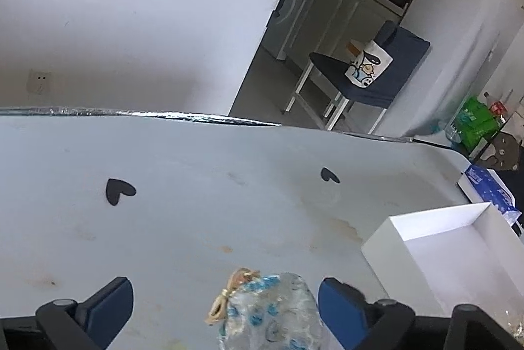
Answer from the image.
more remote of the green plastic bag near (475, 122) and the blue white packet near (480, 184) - the green plastic bag
